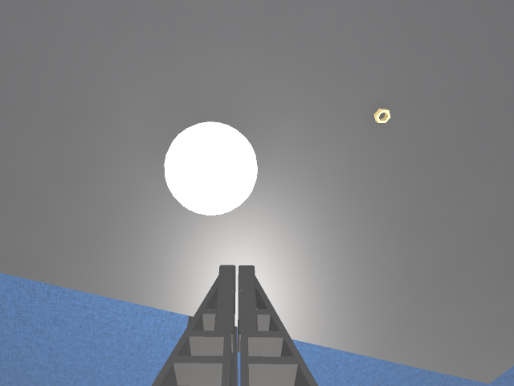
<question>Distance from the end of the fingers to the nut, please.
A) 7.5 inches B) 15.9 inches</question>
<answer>A) 7.5 inches</answer>
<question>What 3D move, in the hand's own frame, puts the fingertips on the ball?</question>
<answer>left by 0.7 inches / up by 0.0 inches / forward by 3.4 inches</answer>
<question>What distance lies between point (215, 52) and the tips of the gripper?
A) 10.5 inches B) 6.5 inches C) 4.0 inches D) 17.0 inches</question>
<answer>B) 6.5 inches</answer>
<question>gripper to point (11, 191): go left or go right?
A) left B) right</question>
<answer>A) left</answer>
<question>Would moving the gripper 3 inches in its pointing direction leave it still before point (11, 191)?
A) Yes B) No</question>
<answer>A) Yes</answer>
